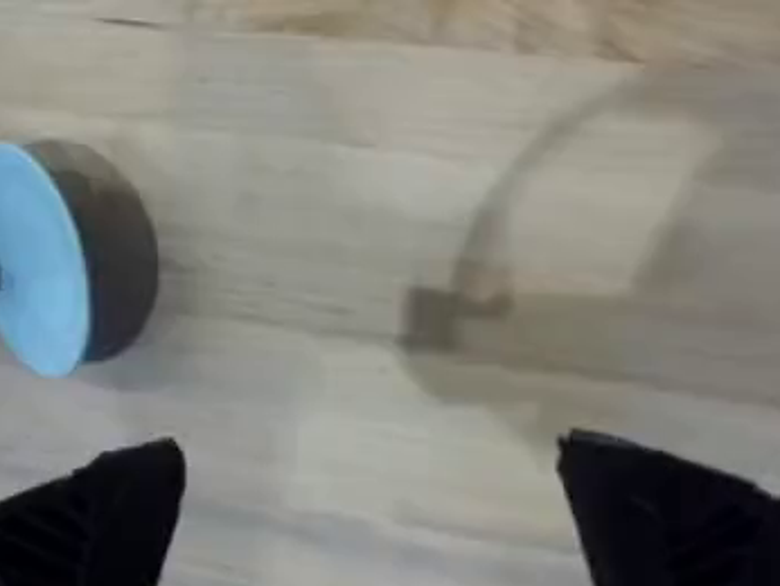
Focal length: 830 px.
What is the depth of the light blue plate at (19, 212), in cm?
39.6
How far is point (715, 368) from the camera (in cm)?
36.7
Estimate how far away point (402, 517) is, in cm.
42.1
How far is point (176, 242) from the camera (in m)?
0.414
